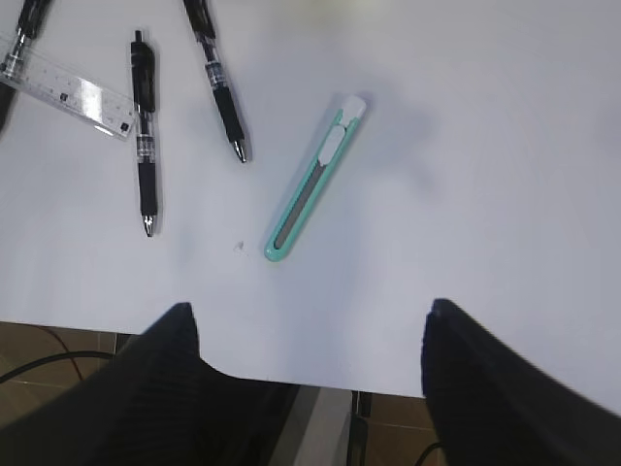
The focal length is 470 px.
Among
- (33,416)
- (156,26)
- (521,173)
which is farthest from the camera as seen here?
(156,26)

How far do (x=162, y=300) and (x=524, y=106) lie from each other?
0.951ft

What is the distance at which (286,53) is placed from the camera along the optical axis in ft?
1.109

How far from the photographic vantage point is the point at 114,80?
0.358 meters

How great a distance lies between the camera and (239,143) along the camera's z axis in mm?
337

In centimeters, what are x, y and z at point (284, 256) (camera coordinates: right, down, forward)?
(-2.0, 3.0, 34.4)

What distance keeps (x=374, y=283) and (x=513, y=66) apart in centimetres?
17.3

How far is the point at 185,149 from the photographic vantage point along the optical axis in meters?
0.352

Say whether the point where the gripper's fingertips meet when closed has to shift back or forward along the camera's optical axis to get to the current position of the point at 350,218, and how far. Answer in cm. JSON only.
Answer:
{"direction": "forward", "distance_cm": 21.5}

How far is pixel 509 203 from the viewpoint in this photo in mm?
320

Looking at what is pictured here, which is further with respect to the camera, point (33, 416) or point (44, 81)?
point (44, 81)

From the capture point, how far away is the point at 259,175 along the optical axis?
344 millimetres

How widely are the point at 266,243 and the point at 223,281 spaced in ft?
0.143

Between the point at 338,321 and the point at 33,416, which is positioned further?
the point at 338,321

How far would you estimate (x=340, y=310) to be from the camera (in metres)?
0.340

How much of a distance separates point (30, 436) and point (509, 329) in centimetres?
31.3

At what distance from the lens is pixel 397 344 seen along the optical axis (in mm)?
335

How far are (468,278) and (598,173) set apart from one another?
107 millimetres

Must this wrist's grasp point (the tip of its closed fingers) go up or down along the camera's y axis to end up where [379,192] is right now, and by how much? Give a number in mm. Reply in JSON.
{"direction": "up", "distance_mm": 41}

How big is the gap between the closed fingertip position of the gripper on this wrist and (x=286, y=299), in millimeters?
228

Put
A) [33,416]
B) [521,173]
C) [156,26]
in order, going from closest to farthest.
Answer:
[33,416] → [521,173] → [156,26]

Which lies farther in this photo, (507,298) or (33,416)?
(507,298)

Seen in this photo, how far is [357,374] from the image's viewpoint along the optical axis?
340mm

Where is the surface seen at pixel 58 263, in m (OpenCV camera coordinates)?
(-0.196, 0.038, 0.370)

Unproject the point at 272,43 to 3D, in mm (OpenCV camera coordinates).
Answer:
(-29, -122, 339)

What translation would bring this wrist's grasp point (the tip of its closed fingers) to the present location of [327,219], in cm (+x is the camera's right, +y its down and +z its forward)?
(1.2, -2.2, 21.7)

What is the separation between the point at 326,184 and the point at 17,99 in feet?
0.813
